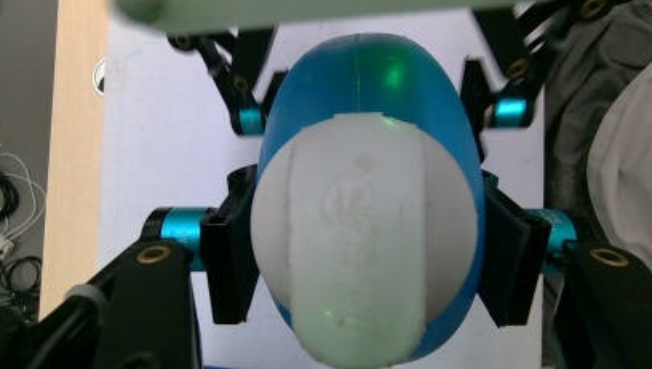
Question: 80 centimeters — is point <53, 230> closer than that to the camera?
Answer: Yes.

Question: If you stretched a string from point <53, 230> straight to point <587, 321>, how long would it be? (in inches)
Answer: The direct distance between point <53, 230> and point <587, 321> works out to 21.6 inches.

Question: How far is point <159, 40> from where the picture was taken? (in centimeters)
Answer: In camera coordinates, point <159, 40> has a depth of 41.4 centimeters.

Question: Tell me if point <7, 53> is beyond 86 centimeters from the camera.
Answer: Yes.

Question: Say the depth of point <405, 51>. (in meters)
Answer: Point <405, 51> has a depth from the camera of 0.088 meters.

